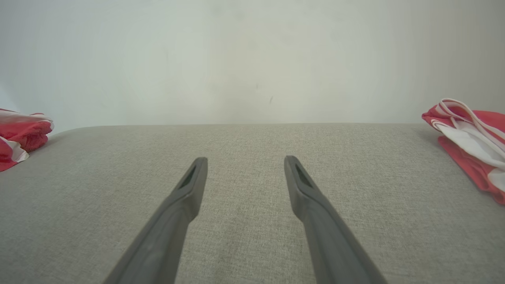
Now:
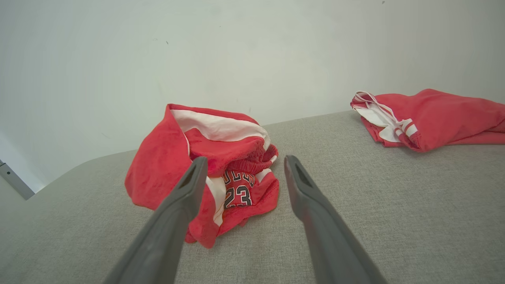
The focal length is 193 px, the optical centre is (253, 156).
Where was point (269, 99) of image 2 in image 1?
[298, 91]
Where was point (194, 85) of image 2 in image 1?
[207, 58]
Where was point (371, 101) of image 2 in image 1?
[464, 119]
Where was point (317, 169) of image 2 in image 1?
[382, 227]
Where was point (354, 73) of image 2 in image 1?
[418, 75]
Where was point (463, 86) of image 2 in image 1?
out of view
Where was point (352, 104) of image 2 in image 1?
[426, 116]
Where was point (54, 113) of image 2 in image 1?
[48, 68]
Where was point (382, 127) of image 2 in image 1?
[492, 167]
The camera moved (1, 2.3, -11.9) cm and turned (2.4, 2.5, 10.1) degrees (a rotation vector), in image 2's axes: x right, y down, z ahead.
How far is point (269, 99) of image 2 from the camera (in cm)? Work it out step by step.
In image 1: (298, 91)
Lens distortion: small
With the camera's turn undone = (298, 91) rotated by (-2.4, -2.5, -10.1) degrees = (278, 94)
Shift in x = 278 - 269 = 9 px, too small to triangulate
Depth by eye ≈ 58.7 cm
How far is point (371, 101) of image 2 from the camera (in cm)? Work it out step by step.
In image 1: (464, 119)
Lens distortion: too large to triangulate
Depth by eye ≈ 34.2 cm
